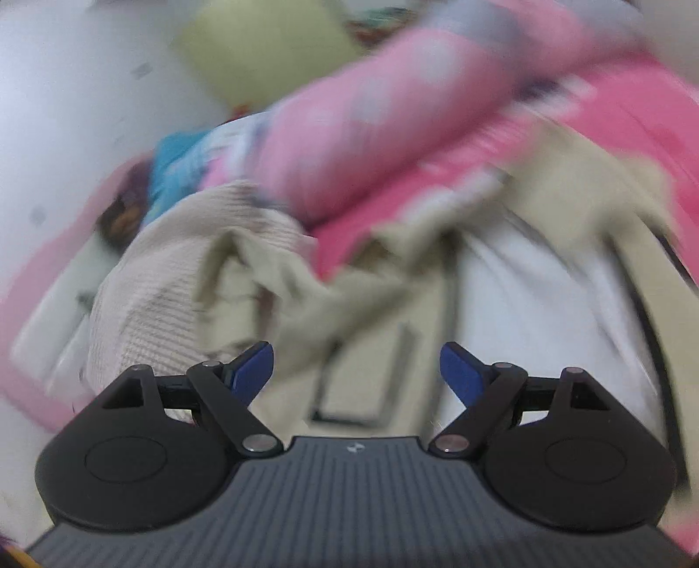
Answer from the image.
Input: Determine whether the surface at column 238, row 500 is positioned farther from the camera than the surface at column 424, row 105. Answer yes or no.
Output: No
Input: Need to know the nearer one: the surface at column 401, row 431 or the surface at column 301, row 541.
Output: The surface at column 301, row 541
Input: Please compare the surface at column 496, row 273 and the surface at column 609, row 297 and say which is nearer to the camera.
Output: The surface at column 609, row 297
Input: If I'm looking through this camera, how far away is the surface at column 564, row 303?
Output: 25.5 centimetres
